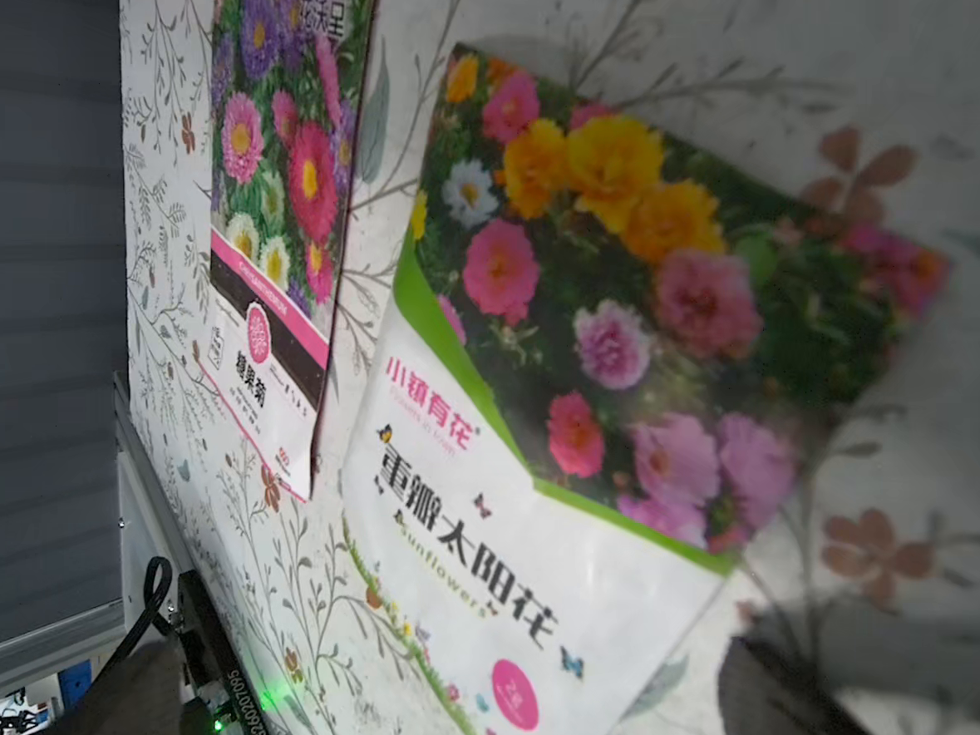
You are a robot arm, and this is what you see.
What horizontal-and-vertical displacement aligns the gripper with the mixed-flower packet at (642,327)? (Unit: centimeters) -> right: 3.2, up: 4.7
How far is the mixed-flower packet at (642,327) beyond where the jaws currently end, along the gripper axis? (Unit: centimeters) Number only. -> 2.9
